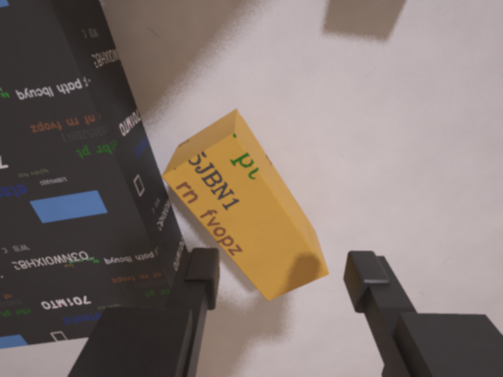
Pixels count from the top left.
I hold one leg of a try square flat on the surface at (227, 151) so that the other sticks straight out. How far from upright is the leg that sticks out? 0°
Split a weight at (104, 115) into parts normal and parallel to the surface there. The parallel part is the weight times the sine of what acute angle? 90°
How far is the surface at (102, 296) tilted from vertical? 90°
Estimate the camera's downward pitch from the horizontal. 61°
